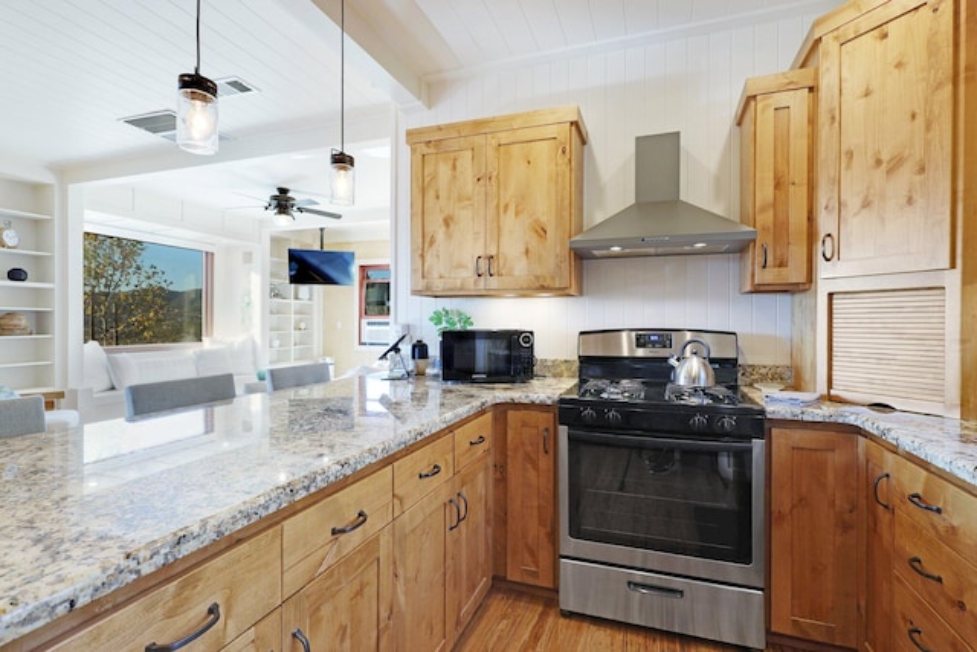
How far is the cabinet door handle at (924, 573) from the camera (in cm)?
133.1
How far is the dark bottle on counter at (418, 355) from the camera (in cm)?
277.1
